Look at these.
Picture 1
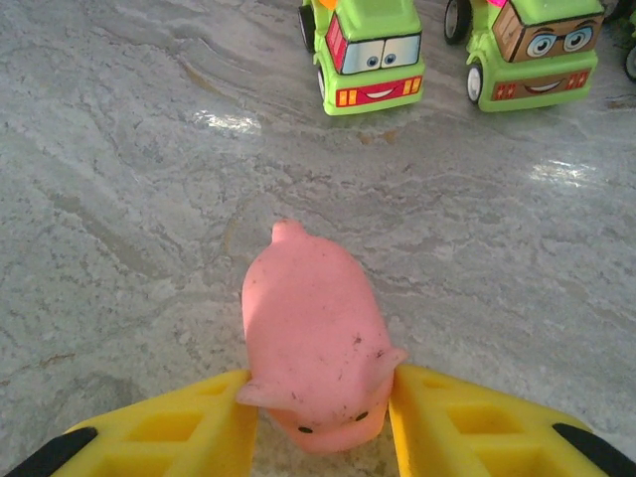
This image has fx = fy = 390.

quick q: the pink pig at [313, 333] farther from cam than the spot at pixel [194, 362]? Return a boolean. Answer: False
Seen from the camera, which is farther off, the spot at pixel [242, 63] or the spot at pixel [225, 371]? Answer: The spot at pixel [242, 63].
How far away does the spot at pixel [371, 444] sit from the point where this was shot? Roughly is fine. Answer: 9 centimetres.
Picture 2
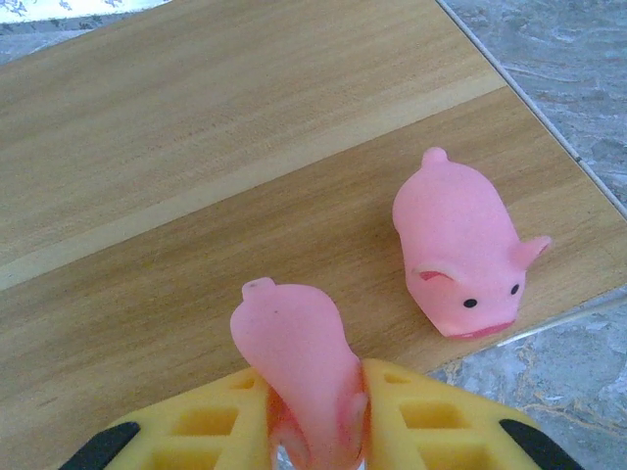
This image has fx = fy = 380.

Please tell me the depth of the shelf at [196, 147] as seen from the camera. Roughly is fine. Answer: 15 centimetres.
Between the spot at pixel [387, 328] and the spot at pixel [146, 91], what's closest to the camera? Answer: The spot at pixel [387, 328].
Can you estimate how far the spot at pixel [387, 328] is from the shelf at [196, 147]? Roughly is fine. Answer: 10 centimetres.
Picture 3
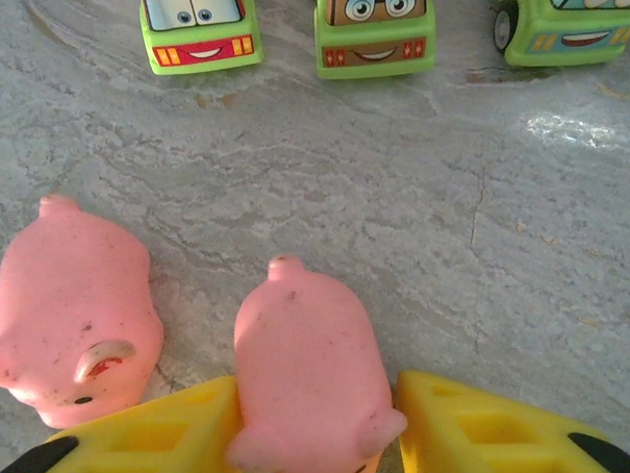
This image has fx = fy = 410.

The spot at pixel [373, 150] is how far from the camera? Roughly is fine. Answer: 11 centimetres.
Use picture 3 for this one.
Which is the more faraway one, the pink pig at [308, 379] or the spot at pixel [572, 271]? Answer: The spot at pixel [572, 271].
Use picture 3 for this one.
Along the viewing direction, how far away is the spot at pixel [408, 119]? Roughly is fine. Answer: 11 centimetres.
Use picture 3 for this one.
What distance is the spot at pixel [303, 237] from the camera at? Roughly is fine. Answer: 10 centimetres.
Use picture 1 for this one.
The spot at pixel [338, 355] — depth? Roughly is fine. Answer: 8 centimetres.
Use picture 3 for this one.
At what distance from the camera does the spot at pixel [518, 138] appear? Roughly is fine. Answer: 10 centimetres.
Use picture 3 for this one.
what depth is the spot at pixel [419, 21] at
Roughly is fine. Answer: 9 centimetres.
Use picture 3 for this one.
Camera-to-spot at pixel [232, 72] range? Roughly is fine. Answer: 11 centimetres.
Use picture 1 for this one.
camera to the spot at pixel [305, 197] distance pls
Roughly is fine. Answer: 11 centimetres.
